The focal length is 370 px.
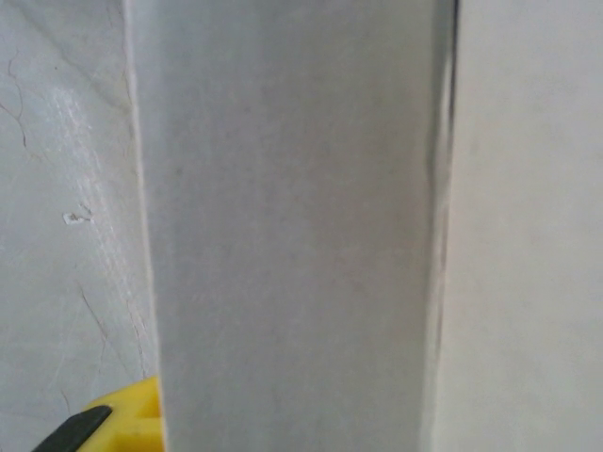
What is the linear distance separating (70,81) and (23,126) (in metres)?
0.03

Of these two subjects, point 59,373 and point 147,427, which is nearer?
point 147,427

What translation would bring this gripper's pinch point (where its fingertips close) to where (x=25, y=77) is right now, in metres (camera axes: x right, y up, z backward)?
(-0.118, 0.099, -0.065)

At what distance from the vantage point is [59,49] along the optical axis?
15.6 centimetres

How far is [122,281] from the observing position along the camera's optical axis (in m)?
0.17

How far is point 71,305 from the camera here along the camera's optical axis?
0.17m

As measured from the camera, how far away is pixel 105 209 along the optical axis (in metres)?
0.17

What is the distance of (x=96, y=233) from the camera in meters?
0.17

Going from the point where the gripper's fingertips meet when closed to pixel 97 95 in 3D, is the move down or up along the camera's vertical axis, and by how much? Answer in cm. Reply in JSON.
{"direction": "up", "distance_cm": 9.2}

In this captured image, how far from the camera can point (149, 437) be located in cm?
5.7

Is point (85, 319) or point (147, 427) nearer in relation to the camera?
point (147, 427)

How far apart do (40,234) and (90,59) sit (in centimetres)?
8.1

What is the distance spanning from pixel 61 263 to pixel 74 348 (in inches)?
1.63

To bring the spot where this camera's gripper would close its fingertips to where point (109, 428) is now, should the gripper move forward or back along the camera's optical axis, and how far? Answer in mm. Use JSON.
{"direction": "back", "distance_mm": 35}

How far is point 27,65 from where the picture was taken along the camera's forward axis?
0.16m

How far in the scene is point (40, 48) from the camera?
0.513ft

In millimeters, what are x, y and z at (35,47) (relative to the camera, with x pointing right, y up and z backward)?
(-111, 77, -156)

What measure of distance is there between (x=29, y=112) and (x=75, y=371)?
12.0 cm

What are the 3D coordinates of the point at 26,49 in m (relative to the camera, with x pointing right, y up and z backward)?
(-0.115, 0.076, -0.156)

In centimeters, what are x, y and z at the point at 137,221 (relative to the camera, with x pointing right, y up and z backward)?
(-7.2, 0.2, -16.6)

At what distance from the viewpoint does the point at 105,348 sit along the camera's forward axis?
6.83 inches

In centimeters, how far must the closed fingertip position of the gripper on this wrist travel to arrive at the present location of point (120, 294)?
11.4

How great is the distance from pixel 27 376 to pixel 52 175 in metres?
0.10

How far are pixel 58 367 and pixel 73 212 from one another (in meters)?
0.07

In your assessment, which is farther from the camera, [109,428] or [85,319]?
[85,319]
